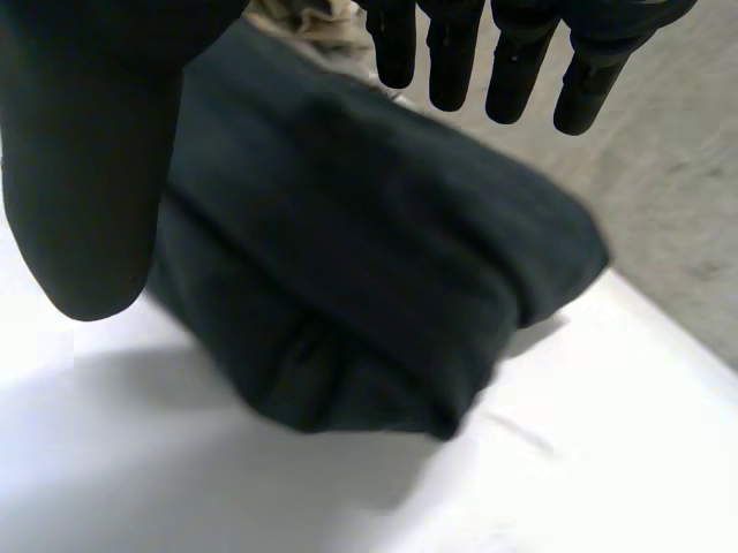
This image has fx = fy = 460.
Q1. does the point at (715, 365) sit closer to the lens than the point at (701, 513) does
Write 1 for yes and 0 for no.
A1. 0

Q2. What distance is there between the point at (652, 326) and the point at (121, 434)? (in metres)
A2. 0.528 metres.

Q3. camera distance: the point at (121, 434) less than the point at (457, 529)? Write 1 for yes and 0 for no.
A3. 1

Q4. How far away from the viewer does the point at (652, 326) sit? (in metres)
A4. 0.487 metres.

